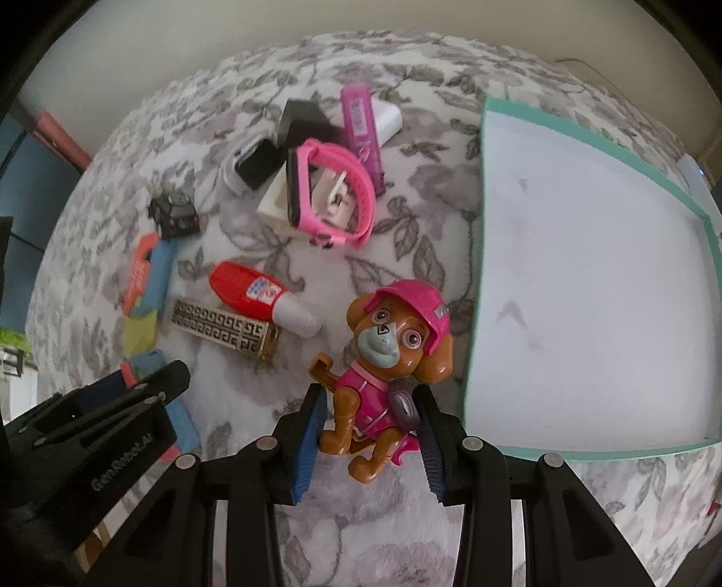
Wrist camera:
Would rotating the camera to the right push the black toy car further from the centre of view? yes
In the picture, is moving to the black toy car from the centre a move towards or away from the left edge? towards
